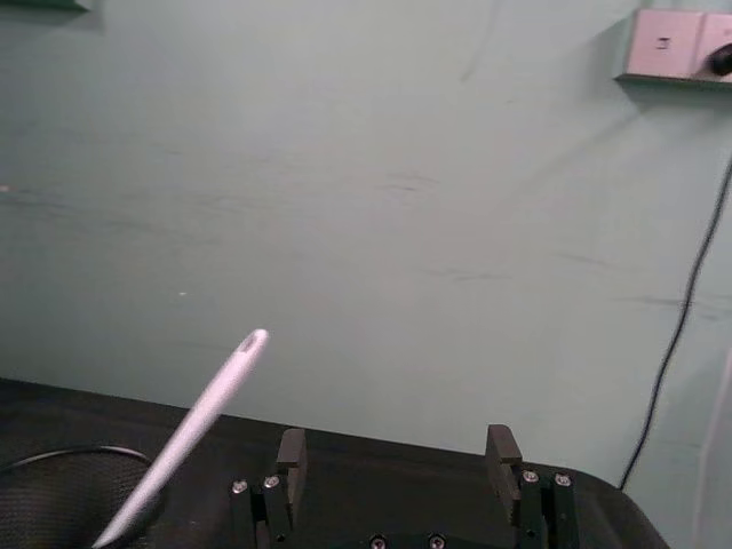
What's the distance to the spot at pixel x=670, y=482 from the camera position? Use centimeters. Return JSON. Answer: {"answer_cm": 81.8}
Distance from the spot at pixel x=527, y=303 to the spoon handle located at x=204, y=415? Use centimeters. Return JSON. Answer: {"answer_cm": 63.5}
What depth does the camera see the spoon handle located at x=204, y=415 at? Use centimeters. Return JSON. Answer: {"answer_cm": 23.8}
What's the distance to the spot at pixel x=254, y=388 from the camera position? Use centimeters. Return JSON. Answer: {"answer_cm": 81.7}
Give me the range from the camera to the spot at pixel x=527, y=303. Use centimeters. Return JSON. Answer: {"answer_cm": 76.0}
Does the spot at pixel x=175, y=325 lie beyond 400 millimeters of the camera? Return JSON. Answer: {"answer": true}
